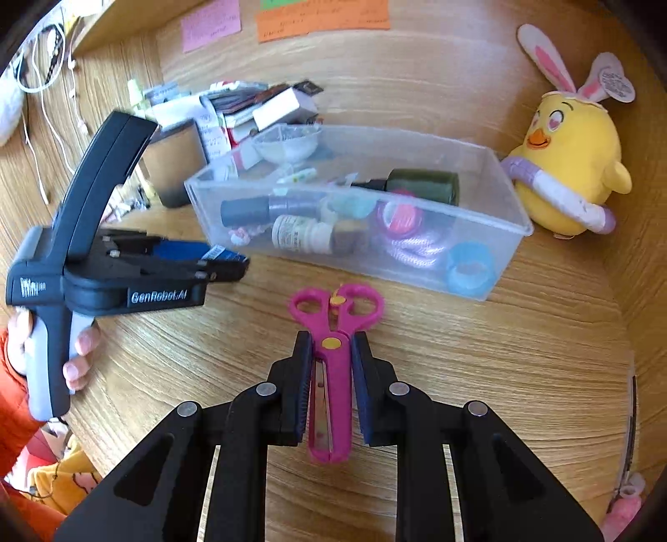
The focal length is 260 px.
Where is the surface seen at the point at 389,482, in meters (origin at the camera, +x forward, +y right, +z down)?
(0.099, 0.031, 0.106)

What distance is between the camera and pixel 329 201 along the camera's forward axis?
0.516 ft

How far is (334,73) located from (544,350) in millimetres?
419

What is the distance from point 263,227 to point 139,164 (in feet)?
0.984

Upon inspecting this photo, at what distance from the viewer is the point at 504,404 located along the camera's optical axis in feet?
0.384

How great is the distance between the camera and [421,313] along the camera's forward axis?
6.78 inches

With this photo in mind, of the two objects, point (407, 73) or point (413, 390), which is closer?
point (413, 390)

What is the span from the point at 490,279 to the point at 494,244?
32 millimetres

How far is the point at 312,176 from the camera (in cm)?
31.6

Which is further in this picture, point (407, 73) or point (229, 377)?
point (407, 73)

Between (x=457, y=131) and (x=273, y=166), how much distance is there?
265mm

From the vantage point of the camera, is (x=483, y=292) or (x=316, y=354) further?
(x=483, y=292)

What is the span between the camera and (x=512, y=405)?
0.378 ft

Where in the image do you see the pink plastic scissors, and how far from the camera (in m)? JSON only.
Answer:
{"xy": [334, 367], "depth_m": 0.110}

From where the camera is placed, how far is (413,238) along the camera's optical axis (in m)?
0.156

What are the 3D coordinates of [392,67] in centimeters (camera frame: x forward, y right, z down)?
(26.3, 8.9, -29.1)

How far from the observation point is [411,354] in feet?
0.497

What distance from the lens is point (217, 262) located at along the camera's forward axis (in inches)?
6.90
